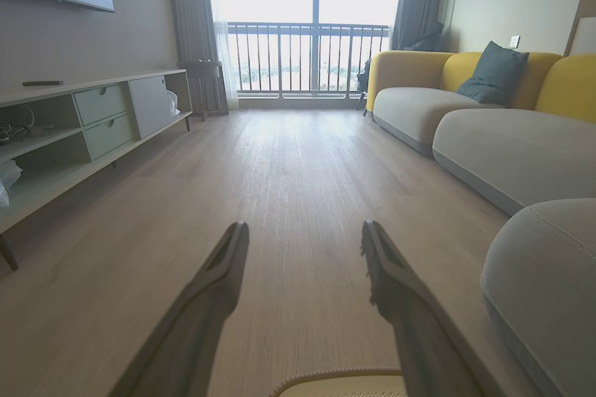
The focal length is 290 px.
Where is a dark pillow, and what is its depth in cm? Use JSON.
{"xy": [489, 88], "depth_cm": 177.3}
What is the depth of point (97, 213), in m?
1.182
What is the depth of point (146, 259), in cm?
91.9
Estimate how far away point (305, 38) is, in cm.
335.6
